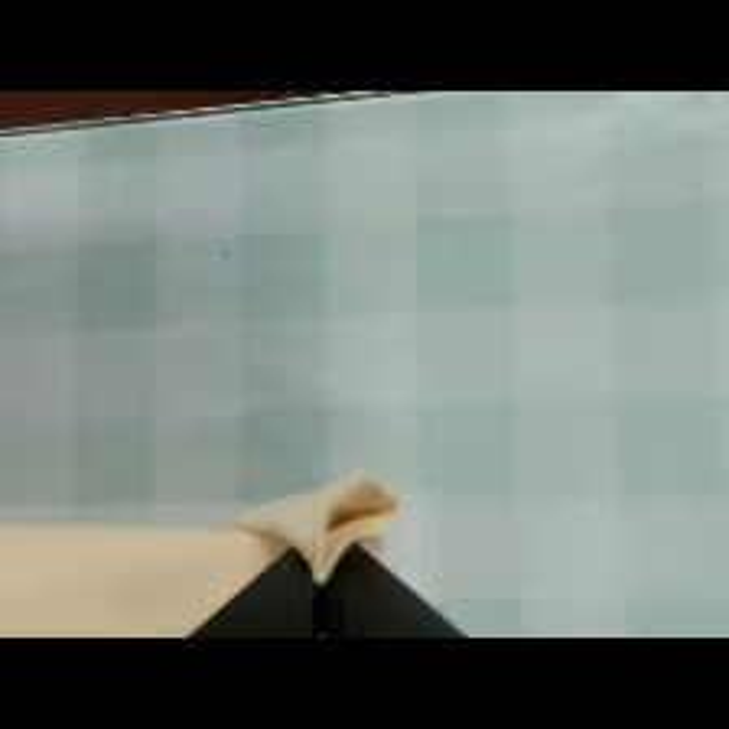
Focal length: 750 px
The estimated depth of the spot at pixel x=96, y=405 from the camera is 35 centimetres.
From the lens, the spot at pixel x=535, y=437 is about 32 centimetres away.
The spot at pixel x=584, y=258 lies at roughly 32 centimetres from the camera.
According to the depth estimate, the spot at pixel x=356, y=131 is 34 centimetres from the camera.
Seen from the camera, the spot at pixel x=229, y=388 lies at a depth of 34 centimetres.
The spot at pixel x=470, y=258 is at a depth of 33 centimetres.
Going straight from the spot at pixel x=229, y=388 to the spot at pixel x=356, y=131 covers 13 centimetres.
